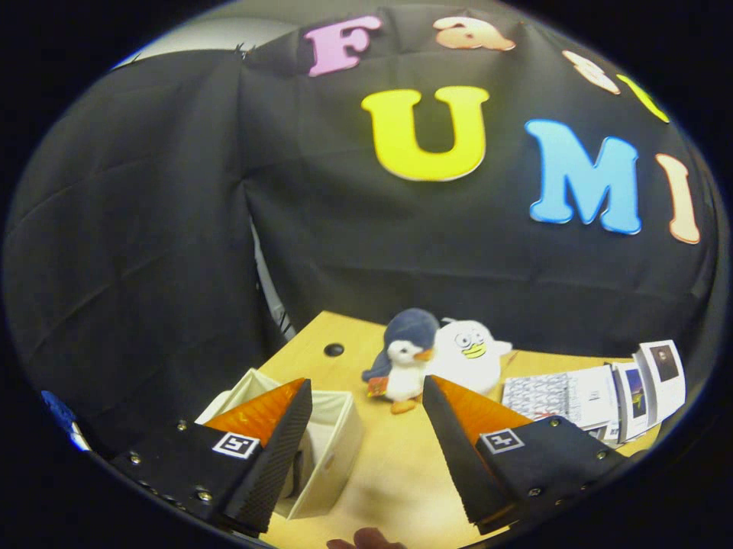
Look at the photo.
What distance is there between the wooden table at pixel (397, 457) and the point at (403, 246)? Round it.
roughly 59 centimeters
Along the camera's optical axis, how much farther is the wooden table at pixel (397, 457) than the storage box at pixel (336, 450)? Round it.
roughly 8 centimeters
From the camera, how far is the point at (352, 208)? Round it.
roughly 72 centimeters
